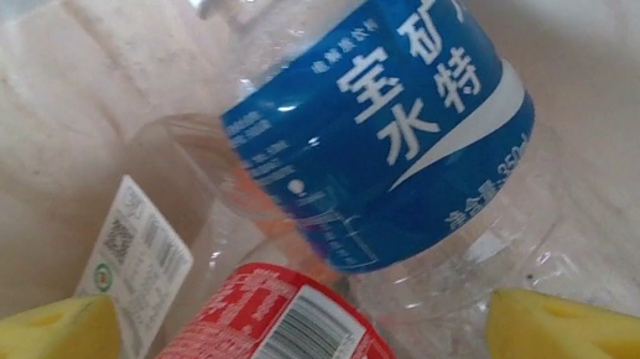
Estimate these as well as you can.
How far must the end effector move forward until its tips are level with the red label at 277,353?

Roughly 0.4 inches ahead of the tips.

